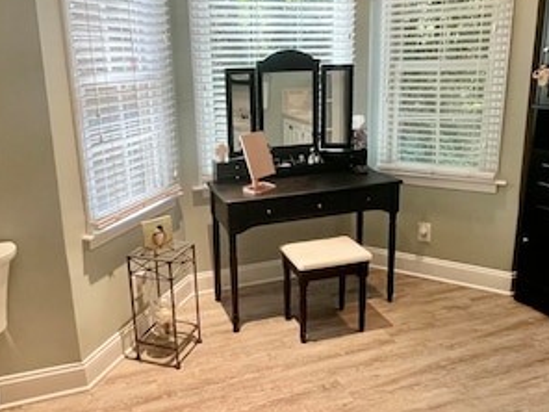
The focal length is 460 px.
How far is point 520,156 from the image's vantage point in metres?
2.76

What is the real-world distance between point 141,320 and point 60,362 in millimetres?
504

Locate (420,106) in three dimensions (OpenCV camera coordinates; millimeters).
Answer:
(929, -652, 2945)

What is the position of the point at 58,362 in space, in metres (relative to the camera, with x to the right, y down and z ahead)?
(-1.00, 0.71, 2.13)

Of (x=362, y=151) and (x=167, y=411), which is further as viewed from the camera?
(x=362, y=151)

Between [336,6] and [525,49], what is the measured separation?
113 cm

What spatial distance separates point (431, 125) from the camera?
2.94 m

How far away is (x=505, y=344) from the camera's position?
8.30 ft

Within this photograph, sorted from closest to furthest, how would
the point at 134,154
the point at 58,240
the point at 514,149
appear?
the point at 58,240 < the point at 134,154 < the point at 514,149

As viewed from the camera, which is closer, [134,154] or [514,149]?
[134,154]

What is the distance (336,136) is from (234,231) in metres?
1.00

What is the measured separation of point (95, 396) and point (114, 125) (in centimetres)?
128

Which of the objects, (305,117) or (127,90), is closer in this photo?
(127,90)

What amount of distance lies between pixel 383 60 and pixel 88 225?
82.0 inches

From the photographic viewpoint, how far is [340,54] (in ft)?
9.66

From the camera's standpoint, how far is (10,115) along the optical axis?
70.0 inches

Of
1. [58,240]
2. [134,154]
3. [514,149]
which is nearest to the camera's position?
[58,240]

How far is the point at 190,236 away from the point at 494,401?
1.82 m

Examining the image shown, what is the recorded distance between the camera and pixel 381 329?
8.77ft

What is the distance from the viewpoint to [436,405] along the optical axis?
211 centimetres

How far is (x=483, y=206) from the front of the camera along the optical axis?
2937 millimetres

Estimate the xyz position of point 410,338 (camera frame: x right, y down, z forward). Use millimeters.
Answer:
(740, 713, 2588)

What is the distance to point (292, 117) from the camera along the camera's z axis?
112 inches
